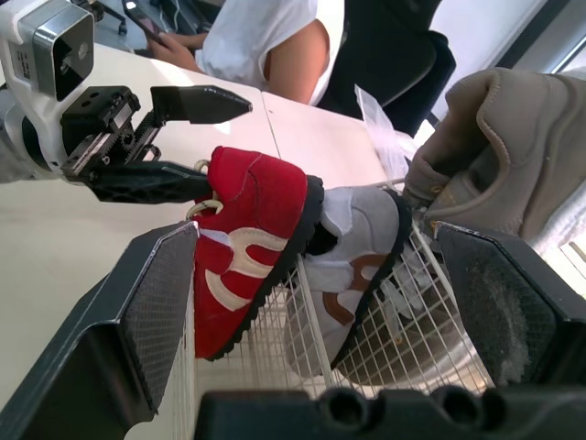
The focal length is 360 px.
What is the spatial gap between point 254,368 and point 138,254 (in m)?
0.278

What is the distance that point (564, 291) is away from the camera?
0.062 m

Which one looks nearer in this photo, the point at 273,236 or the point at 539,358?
the point at 539,358

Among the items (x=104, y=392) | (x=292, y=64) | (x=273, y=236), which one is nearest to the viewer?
(x=104, y=392)

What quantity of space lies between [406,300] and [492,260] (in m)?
0.189

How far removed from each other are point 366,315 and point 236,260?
12.0 cm

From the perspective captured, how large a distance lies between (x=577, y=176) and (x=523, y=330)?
0.529 ft

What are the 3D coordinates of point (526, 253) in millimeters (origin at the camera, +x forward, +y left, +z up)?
(71, -48, -8)

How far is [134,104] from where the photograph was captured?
24.8cm

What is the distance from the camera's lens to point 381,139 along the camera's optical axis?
0.707 m

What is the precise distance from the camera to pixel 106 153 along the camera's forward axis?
22.3cm

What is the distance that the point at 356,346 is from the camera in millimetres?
280

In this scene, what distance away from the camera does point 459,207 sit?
207 millimetres

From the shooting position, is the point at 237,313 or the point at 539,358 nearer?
the point at 539,358

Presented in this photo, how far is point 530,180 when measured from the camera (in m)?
0.182

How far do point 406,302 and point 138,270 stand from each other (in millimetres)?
222

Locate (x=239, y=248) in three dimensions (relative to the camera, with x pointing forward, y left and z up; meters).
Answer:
(0.207, 0.029, -0.018)

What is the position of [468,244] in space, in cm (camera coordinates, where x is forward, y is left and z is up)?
(8.4, -4.3, -0.7)

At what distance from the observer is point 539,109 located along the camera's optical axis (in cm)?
17.5

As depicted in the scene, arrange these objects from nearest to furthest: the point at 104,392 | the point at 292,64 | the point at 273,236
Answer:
the point at 104,392, the point at 273,236, the point at 292,64

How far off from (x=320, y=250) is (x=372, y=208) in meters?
0.043

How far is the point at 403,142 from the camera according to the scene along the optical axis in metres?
0.693

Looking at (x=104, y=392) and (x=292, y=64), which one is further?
(x=292, y=64)
